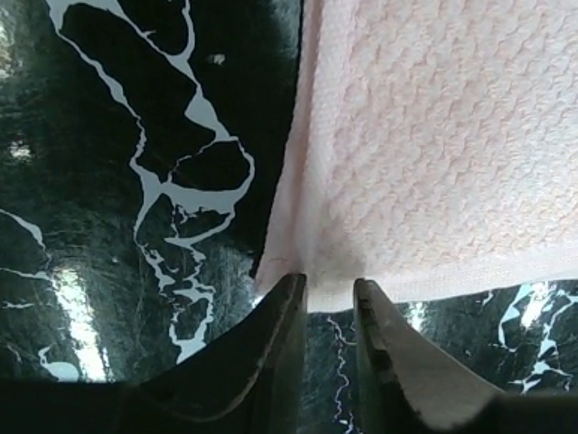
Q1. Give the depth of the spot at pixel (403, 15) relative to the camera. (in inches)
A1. approximately 5 in

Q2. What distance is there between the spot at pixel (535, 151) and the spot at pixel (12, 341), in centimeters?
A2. approximately 14 cm

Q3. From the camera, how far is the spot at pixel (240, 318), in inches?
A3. approximately 6 in

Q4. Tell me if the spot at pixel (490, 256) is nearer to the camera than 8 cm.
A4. no

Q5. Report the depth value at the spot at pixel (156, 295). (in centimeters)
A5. approximately 15 cm

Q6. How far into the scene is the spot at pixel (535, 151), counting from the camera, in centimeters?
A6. approximately 14 cm

